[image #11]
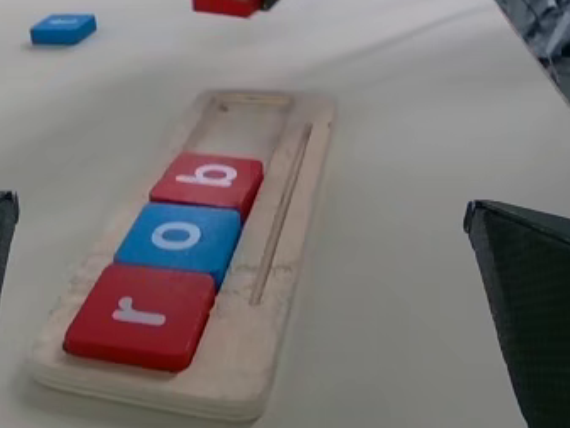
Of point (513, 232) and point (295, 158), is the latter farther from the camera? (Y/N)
Y
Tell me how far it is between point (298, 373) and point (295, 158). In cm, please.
9.7 cm
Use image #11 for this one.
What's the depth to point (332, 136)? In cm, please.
26.7 cm
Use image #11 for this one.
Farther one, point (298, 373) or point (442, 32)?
point (442, 32)
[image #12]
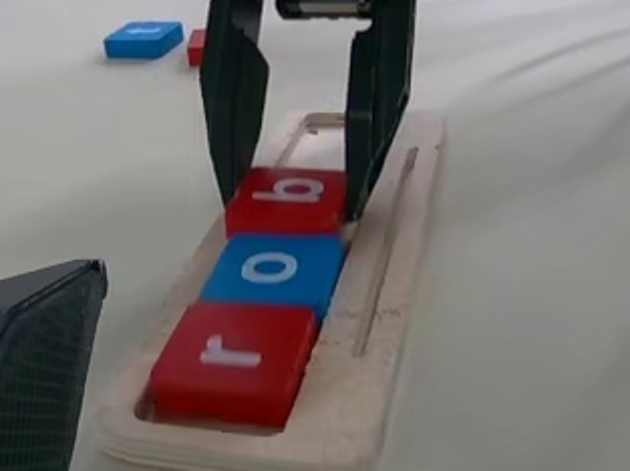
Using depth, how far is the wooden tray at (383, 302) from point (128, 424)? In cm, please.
6.6 cm
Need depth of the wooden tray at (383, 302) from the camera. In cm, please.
19.1 cm
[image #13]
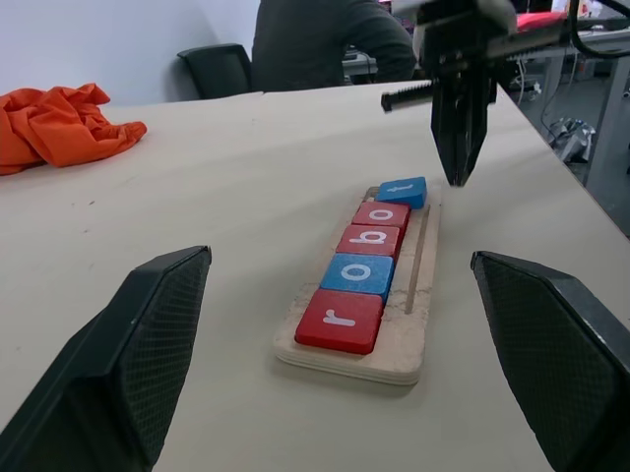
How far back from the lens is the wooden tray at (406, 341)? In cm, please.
15.3 cm
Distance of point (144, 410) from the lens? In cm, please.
6.5 cm
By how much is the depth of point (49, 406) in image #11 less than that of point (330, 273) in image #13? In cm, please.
3.2 cm
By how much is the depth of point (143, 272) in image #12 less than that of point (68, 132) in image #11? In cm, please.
5.2 cm
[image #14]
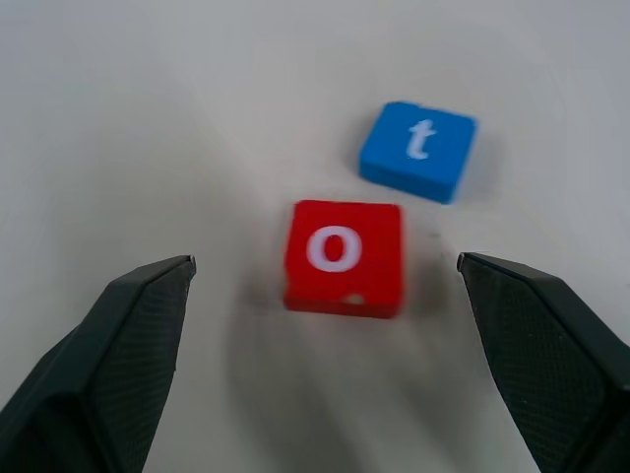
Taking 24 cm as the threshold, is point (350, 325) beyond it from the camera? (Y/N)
N
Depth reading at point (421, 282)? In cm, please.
11.3 cm
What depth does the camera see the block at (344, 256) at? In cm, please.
10.6 cm
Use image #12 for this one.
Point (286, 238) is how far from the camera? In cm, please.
20.7 cm
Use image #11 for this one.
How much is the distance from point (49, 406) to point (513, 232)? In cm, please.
11.3 cm
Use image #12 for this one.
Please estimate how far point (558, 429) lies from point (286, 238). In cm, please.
8.3 cm
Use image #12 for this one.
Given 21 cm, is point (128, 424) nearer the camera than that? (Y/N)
Y
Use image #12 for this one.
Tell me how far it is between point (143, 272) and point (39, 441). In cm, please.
14.4 cm
